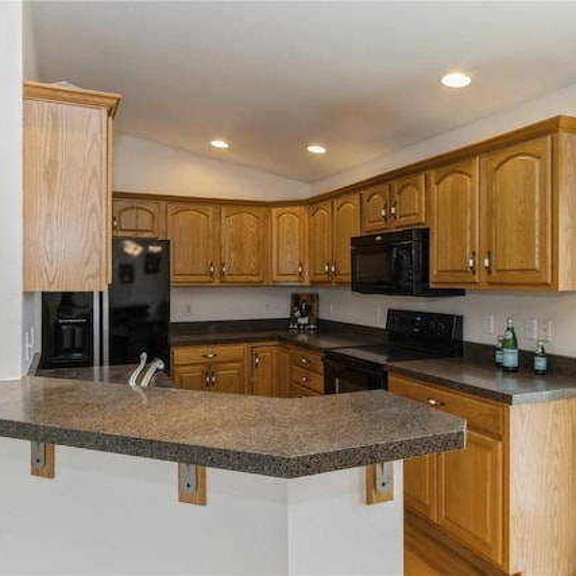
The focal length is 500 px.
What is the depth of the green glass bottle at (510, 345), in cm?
267.4
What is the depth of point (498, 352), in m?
2.783
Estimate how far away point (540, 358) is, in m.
2.580
